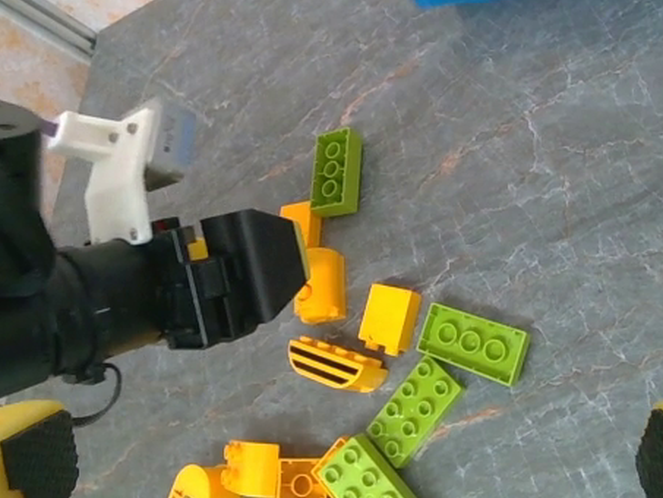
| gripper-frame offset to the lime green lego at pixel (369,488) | right by 1 cm, down by 21 cm, forward by 15 cm |
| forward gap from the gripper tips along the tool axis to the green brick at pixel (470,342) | 21 cm |
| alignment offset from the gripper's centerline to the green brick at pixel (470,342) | right by 7 cm, down by 15 cm |
